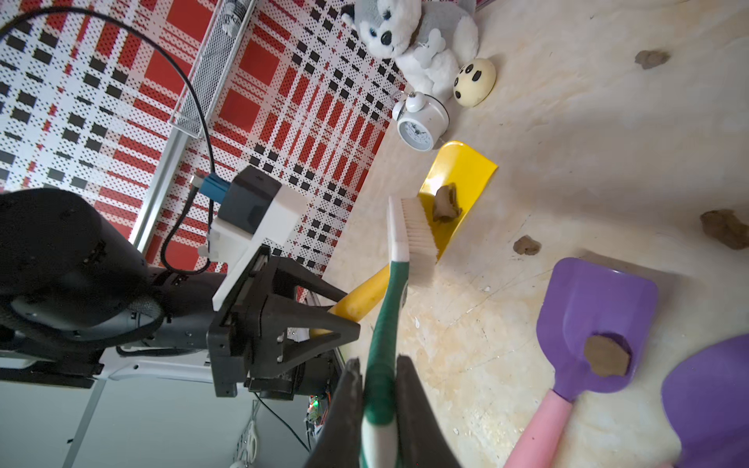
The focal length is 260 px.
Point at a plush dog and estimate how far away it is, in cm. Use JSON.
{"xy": [425, 34], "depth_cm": 44.1}
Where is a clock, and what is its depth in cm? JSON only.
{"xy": [419, 114], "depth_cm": 42.6}
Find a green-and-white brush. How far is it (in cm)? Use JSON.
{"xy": [412, 246], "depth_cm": 15.7}
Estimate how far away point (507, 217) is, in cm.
31.1
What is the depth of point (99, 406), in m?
0.634
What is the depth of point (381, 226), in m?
0.557
